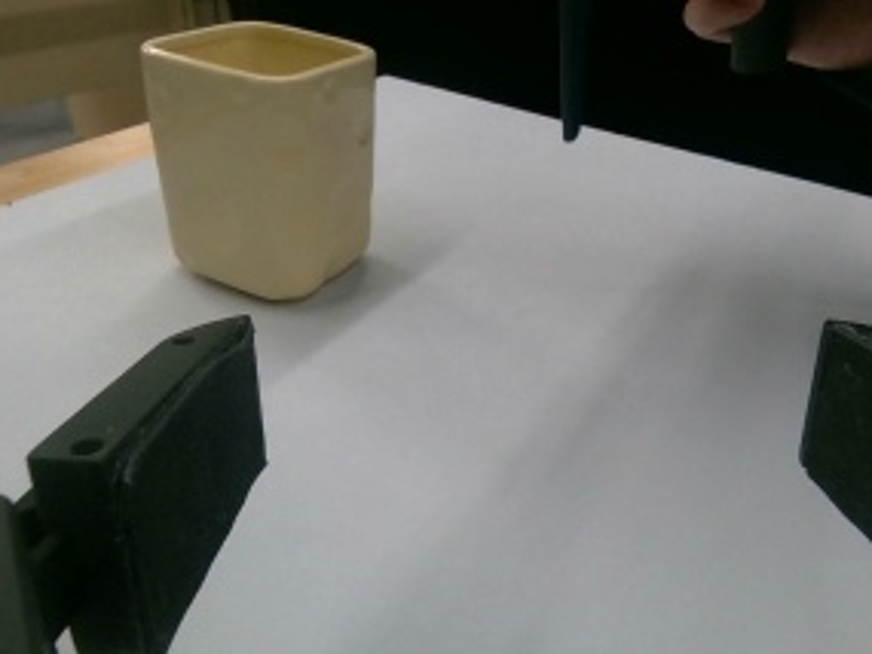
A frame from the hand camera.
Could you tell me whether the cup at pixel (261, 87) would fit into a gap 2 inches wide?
no
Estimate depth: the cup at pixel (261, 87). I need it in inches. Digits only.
10.3
